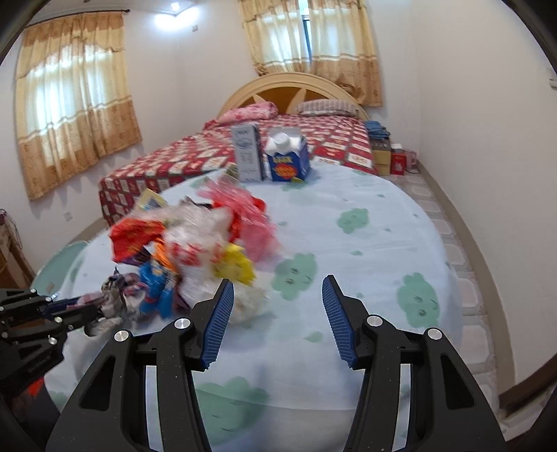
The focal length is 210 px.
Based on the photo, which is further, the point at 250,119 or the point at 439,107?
the point at 250,119

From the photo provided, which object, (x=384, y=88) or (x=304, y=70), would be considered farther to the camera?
(x=304, y=70)

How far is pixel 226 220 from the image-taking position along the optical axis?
0.656 ft

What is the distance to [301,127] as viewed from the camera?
1.241 m

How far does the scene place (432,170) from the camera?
5.310ft

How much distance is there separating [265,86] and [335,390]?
2.808m

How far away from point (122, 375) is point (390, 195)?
39.1 cm

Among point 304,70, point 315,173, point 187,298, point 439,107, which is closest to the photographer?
point 187,298

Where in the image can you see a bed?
(339, 134)

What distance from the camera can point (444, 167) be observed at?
133.2cm

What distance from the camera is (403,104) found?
5.919 ft

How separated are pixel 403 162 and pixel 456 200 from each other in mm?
947

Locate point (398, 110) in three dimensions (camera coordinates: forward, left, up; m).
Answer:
(1.876, -1.395, 1.340)

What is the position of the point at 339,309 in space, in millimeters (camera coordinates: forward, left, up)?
(85, -28, -35)

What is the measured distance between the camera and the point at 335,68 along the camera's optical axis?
1865 millimetres

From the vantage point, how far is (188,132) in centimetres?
283.1

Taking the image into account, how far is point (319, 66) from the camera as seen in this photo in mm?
1923

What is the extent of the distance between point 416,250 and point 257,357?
20.4cm
